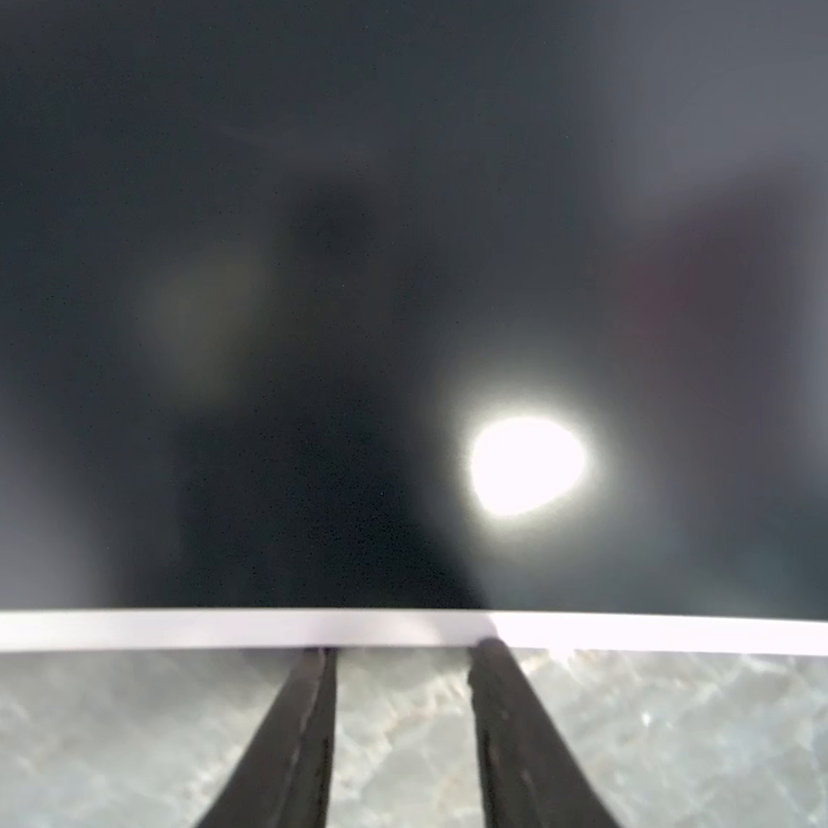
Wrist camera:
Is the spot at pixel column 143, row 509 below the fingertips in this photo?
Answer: No.
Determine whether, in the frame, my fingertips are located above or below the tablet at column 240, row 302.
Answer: Below.
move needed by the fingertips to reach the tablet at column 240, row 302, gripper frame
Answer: 22 mm to the left / 66 mm up / 9 mm forward.
